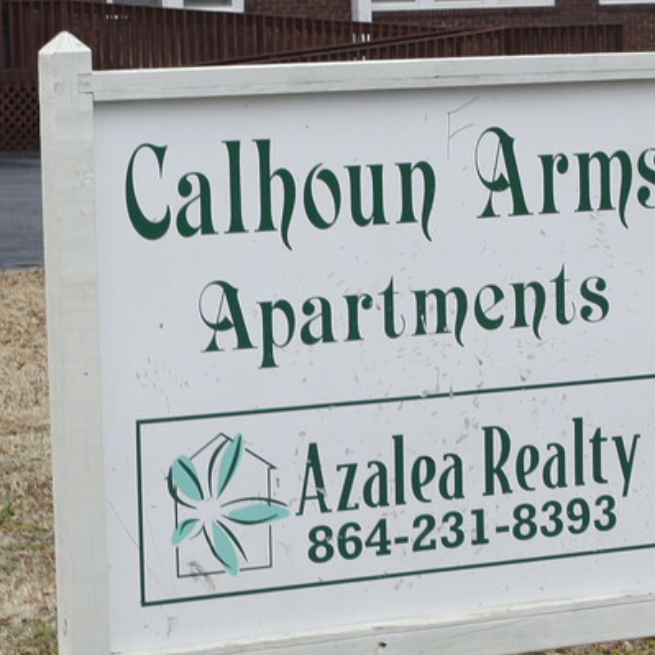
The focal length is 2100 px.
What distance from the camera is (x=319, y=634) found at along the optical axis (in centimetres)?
448

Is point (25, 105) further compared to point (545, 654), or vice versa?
point (25, 105)

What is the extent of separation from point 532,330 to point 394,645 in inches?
30.0

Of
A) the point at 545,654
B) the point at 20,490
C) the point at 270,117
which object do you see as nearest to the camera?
the point at 270,117

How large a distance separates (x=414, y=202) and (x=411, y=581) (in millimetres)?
827

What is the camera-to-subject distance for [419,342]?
15.0ft

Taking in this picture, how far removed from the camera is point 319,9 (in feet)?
98.8

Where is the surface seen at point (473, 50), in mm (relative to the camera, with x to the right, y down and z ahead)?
(1435, -2716, 20729)

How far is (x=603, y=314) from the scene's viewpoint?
472 centimetres

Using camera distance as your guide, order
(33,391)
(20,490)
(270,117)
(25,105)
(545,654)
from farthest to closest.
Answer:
(25,105) → (33,391) → (20,490) → (545,654) → (270,117)

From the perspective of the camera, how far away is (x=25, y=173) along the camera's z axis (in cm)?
2414

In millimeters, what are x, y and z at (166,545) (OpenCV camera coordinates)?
(-334, 454, 4376)

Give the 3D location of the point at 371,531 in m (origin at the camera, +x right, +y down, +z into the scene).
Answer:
(0.10, 0.44, 4.55)

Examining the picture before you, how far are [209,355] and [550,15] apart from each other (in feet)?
90.4

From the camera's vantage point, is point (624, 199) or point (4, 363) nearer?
point (624, 199)

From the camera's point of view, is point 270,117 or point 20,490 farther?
point 20,490

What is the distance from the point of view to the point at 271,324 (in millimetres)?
4447

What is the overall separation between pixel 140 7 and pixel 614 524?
70.4 feet

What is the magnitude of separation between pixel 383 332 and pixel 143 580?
29.3 inches

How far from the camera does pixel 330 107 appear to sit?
14.7ft

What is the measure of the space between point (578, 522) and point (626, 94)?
967mm

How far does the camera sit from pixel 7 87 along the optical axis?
27.8m

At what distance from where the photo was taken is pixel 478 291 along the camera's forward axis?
4.60 metres
